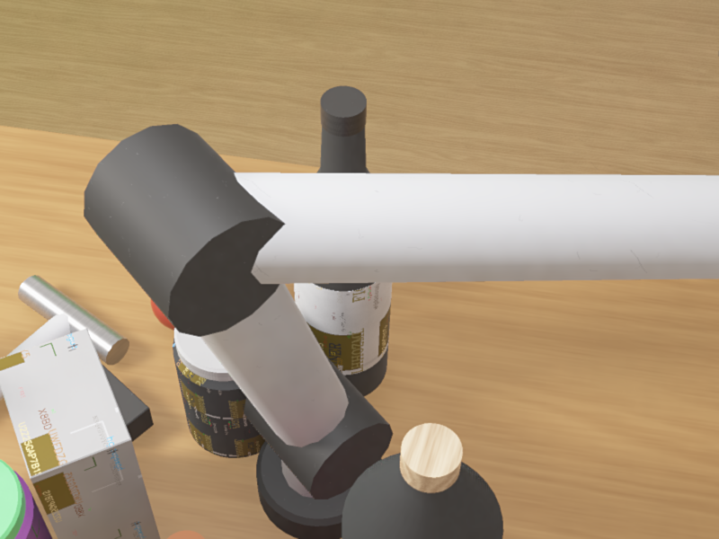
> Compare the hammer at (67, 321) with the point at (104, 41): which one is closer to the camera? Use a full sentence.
Comparing the hammer at (67, 321) and the point at (104, 41), the smaller distance from the camera belongs to the hammer at (67, 321).
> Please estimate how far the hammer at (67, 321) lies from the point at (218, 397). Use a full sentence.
The Euclidean distance from the hammer at (67, 321) to the point at (218, 397) measures 0.201 m.
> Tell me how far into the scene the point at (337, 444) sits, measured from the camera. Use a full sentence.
The distance between the lens and the point at (337, 444) is 0.740 m.
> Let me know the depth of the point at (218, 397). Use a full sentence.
From where the picture was taken, the point at (218, 397) is about 0.805 m away.
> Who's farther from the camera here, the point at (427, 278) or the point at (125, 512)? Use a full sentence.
In this photo, of the point at (427, 278) and the point at (125, 512), the more distant one is the point at (125, 512).
